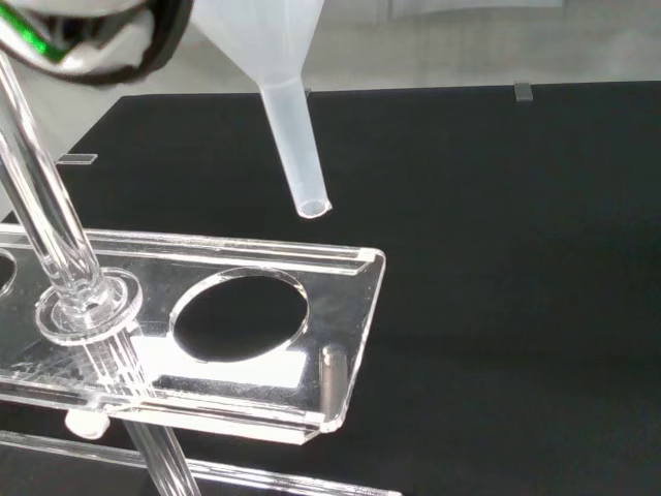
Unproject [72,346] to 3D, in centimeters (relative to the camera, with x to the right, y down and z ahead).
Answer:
(-8.4, 3.1, 20.5)

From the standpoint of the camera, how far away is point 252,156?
2.162 feet

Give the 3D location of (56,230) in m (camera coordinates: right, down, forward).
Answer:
(-0.087, -0.006, 0.200)

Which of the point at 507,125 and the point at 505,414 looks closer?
the point at 505,414

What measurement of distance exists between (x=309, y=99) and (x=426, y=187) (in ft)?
0.77

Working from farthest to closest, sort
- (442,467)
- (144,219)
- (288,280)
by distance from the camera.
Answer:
(144,219), (442,467), (288,280)

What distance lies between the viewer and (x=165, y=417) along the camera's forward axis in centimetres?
18.5

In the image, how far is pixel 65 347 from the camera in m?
0.20

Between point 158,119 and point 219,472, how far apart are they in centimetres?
49.4

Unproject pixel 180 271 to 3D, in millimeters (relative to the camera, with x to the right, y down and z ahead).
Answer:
(-55, 8, 226)

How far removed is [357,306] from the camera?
204 millimetres

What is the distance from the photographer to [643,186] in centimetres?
55.0

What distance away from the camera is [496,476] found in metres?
0.35

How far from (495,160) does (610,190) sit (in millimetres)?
108

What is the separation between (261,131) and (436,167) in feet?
0.68

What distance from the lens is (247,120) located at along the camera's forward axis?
2.379 ft

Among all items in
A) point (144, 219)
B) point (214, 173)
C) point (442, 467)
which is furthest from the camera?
point (214, 173)

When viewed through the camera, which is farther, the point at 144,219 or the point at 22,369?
the point at 144,219

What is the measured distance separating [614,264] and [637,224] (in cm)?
5.6

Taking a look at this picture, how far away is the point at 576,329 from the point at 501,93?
36.3 cm

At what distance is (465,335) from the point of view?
0.44 meters

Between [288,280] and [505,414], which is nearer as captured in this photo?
[288,280]

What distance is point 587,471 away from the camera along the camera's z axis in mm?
352
